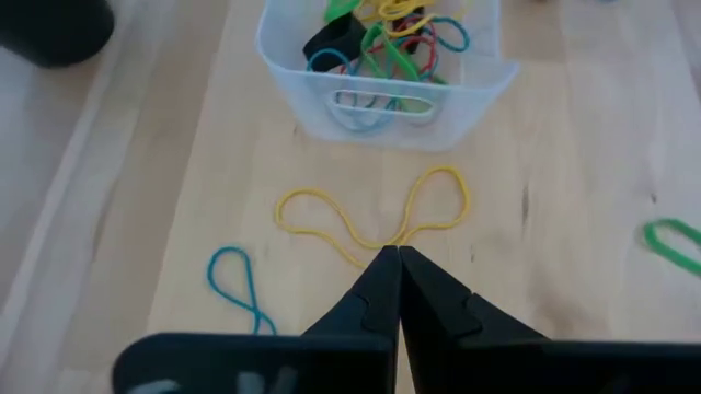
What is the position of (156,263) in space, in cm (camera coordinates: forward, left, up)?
(23.2, 13.0, -4.1)

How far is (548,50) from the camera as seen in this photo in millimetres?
286

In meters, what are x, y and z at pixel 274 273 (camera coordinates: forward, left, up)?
(0.229, 0.051, -0.046)

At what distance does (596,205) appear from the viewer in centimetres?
24.1

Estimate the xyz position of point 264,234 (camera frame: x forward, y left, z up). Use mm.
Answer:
(238, 60, -22)

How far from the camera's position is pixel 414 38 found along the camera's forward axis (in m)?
0.266

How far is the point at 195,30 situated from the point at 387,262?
0.299 metres

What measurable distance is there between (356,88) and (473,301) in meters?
0.145

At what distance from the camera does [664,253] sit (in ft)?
0.752

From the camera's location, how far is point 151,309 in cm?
22.3

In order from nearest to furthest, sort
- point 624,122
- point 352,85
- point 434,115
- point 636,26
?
point 352,85 → point 434,115 → point 624,122 → point 636,26

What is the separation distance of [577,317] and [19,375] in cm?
34.0

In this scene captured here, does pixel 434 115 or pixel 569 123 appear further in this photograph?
pixel 569 123

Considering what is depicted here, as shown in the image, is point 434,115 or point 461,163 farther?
point 461,163

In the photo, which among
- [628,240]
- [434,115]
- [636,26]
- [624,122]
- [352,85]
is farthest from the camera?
[636,26]

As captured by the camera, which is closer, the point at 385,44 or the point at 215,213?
the point at 215,213

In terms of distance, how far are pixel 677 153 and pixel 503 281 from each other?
16.5cm

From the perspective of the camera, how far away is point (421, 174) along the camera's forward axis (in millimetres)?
251

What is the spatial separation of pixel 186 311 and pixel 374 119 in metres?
0.169

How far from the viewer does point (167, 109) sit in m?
0.273

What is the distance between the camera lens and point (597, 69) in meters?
0.279

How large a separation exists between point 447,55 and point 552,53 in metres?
0.086

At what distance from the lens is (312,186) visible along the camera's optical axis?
0.249m
